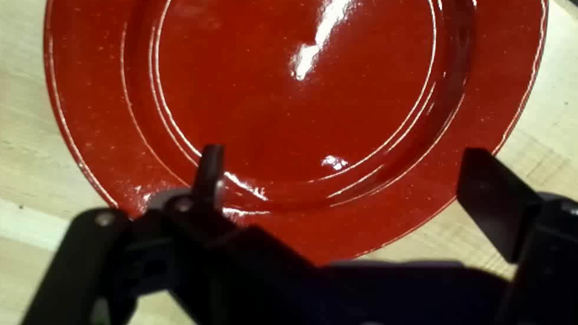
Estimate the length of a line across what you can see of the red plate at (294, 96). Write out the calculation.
Physical span ≈ 24.6 cm
Edge pixels: (47, 83), (533, 83)
Span in pixels = 533 − 47 = 486 px
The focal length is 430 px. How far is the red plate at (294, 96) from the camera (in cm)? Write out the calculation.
Depth = focal length × physical span ÷ span in pixels = 430 × 24.6 ÷ 486 = 21.8 cm
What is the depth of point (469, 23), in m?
0.229
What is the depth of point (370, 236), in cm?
26.1
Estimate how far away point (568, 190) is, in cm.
30.3
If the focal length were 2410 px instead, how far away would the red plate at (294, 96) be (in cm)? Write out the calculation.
Depth = focal length × physical span ÷ span in pixels = 2410 × 24.6 ÷ 486 = 122.0 cm
